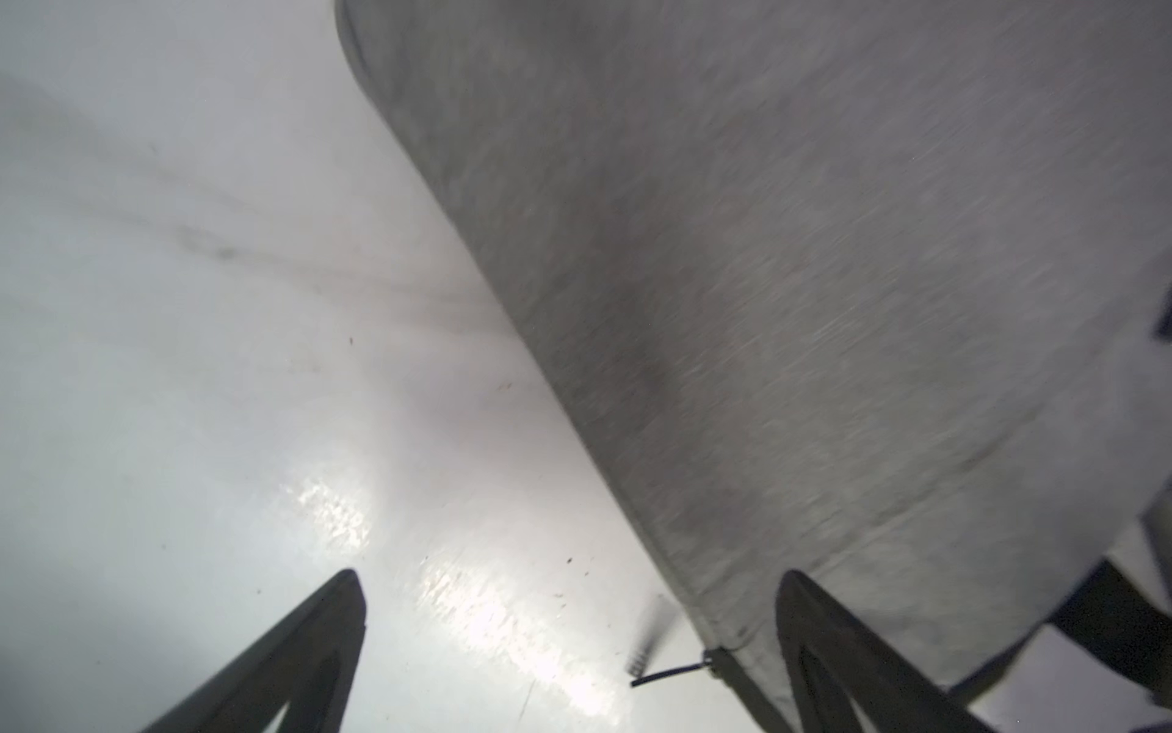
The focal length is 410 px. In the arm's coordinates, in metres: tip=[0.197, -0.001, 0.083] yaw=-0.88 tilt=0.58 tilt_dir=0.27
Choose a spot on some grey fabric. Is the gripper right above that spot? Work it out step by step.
Grey fabric: pixel (812, 222)
Where the gripper would land: (536, 515)
Gap right in the picture ≈ 0.085 m
Gap up in the picture ≈ 0.097 m
Picture right, in the arm's axes = (cos(yaw), sin(yaw)) = (cos(-0.88), sin(-0.88)) = (0.637, -0.771)
Picture up, in the arm's axes = (-sin(yaw), cos(yaw)) = (0.771, 0.637)
Move = gap right × picture right + gap up × picture up = 0.085 × (0.637, -0.771) + 0.097 × (0.771, 0.637) = (0.129, -0.004) m
New position = tip + move = (0.197, -0.001) + (0.129, -0.004) = (0.326, -0.005) m
Length of the move = √(0.129² + (-0.004)²) = 0.129 m
Lined up (within 0.02 m)? 0.129 ≥ 0.02, so no
